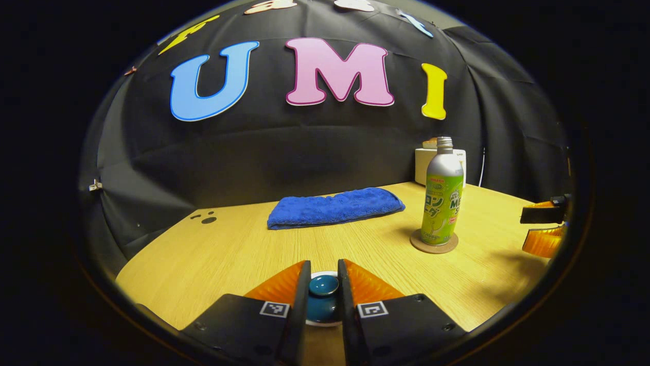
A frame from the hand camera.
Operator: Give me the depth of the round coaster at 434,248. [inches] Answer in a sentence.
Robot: The depth is 8.5 inches.
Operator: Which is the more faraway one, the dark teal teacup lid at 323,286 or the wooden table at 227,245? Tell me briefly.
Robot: The wooden table.
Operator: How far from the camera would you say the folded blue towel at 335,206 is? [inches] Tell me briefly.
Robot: Looks like 17.1 inches.
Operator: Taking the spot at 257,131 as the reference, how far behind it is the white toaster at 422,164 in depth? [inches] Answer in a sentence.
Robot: The gap is 5.2 inches.
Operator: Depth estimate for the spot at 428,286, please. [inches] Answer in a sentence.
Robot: The camera is 5.5 inches from the spot at 428,286.
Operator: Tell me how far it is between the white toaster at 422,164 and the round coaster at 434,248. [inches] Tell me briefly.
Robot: Estimated: 18.8 inches.
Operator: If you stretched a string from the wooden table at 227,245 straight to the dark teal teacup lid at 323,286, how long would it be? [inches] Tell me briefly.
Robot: Best guess: 11.6 inches.
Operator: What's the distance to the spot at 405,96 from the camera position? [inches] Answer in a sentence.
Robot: I'd estimate 19.8 inches.
